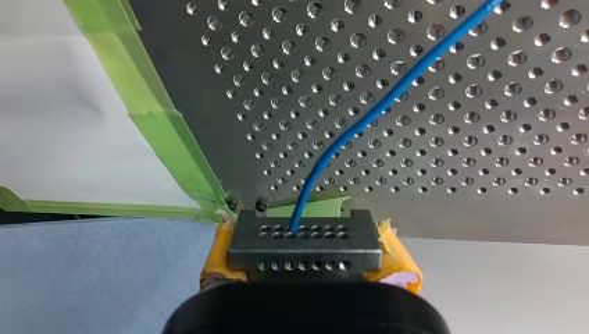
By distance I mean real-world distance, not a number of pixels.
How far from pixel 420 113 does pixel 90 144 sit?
28.3 centimetres

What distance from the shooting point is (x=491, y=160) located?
282mm

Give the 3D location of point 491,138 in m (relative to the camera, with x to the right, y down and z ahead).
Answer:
(0.124, -0.026, 0.267)

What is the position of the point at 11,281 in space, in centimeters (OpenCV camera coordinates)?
(-38.8, 14.0, 57.1)

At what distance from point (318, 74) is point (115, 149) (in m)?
0.210

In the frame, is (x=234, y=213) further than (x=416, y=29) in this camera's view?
Yes

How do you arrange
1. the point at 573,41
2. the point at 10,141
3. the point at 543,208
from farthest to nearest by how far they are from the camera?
the point at 10,141, the point at 543,208, the point at 573,41

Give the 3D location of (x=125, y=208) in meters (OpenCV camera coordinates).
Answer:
(-0.188, 0.032, 0.462)

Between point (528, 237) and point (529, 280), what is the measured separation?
0.284 ft

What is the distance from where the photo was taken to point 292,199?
1.204 feet

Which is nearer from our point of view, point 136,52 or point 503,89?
point 503,89

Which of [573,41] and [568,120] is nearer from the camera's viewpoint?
[573,41]

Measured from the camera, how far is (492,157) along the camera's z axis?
27.9 centimetres

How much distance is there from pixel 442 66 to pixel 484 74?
0.023 metres

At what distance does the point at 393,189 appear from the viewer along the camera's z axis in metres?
0.331

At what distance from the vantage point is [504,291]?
1.398ft

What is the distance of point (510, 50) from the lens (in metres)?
0.219

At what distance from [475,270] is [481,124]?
19.9 cm

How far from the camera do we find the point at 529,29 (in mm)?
208

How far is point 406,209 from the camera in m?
0.344

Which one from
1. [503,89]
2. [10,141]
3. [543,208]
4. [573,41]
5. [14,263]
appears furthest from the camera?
[14,263]

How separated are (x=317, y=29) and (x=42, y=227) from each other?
44.4 cm

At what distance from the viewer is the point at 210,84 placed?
0.282 m
